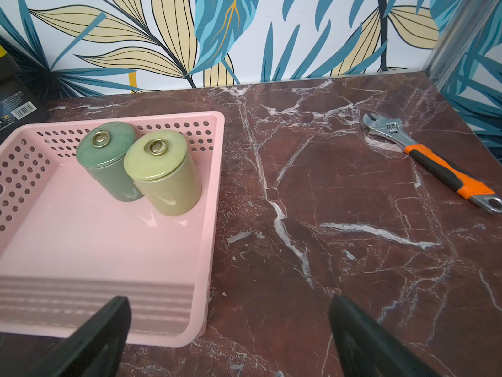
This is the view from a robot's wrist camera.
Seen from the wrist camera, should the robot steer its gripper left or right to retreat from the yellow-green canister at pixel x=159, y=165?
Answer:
right
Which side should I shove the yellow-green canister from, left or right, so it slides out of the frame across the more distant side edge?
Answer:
left
